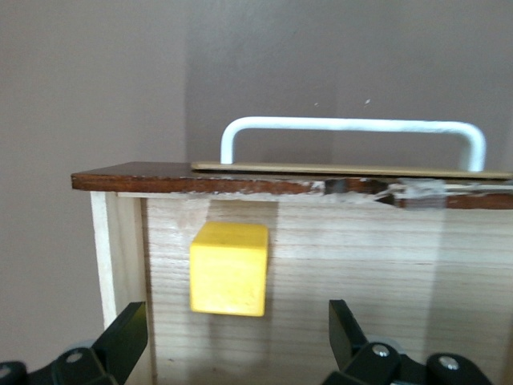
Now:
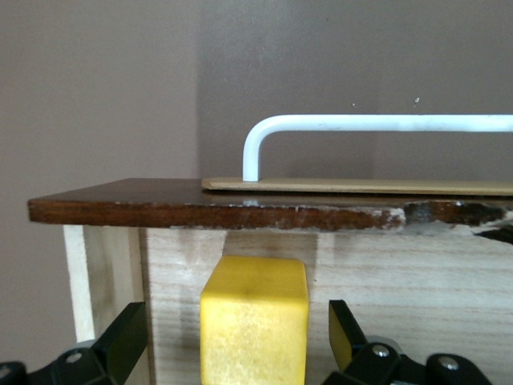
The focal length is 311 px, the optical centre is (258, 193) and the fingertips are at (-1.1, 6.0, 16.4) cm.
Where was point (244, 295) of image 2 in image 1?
[221, 245]
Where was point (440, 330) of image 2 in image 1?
[368, 277]
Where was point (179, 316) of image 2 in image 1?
[172, 269]
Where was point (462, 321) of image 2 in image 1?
[383, 270]
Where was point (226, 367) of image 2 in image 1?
[209, 296]
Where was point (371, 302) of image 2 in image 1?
[318, 257]
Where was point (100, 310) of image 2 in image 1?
[116, 257]
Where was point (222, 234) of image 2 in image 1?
[206, 205]
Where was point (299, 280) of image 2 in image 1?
[261, 236]
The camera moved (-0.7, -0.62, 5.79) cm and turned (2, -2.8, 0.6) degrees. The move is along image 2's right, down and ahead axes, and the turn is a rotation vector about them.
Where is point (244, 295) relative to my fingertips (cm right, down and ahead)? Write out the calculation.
In image 1: (221, 245)
Lens distortion: small
Corrected for the turn = (221, 245) rotated by (-2, 2.8, -0.6) degrees = (237, 256)
Disparity in y = 256 − 295 = -39 px
Pixels from centre = 256 − 193 = 63 px
Depth = (focal length × move down − pixels from centre × move ahead) ÷ disparity = (311 × (-0.62) − 63 × 5.79) ÷ (-39) = (-192.82 − 364.77) ÷ (-39) = -557.59 ÷ (-39) = 14.3 cm
Right of the camera = (x − centre x) × depth ÷ focal length = (244 − 258) × 14.3 ÷ 311 = -0.6 cm
Down from the camera = (y − centre y) × depth ÷ focal length = (295 − 193) × 14.3 ÷ 311 = 4.7 cm
Offset = (right, down, depth) − fingertips = (-0.6, 4.7, 14.3) − (-1.1, 6.0, 16.4) = (0.5, -1.3, -2.1) cm
Between the fingers? maybe
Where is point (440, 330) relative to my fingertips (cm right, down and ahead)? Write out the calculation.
In image 1: (368, 277)
Lens distortion: small
Corrected for the turn = (368, 277) rotated by (-2, 2.8, -0.6) degrees = (388, 289)
Disparity in x = 388 − 440 = -52 px
Pixels from centre = 388 − 258 = 130 px
Depth = (focal length × move right − pixels from centre × move ahead) ÷ disparity = (311 × (-0.7) − 130 × 5.79) ÷ (-52) = (-217.7 − 752.7) ÷ (-52) = -970.4 ÷ (-52) = 18.7 cm
Right of the camera ≈ 11.1 cm
Down from the camera ≈ 8.3 cm
Offset = (right, down, depth) − fingertips = (11.1, 8.3, 18.7) − (-1.1, 6.0, 16.4) = (12.2, 2.3, 2.3) cm
Between the fingers? no
